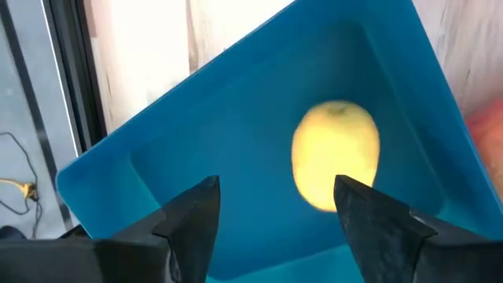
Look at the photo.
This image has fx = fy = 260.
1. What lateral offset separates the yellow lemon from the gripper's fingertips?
right by 0.042 m
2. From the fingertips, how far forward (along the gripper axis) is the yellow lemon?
0.057 m
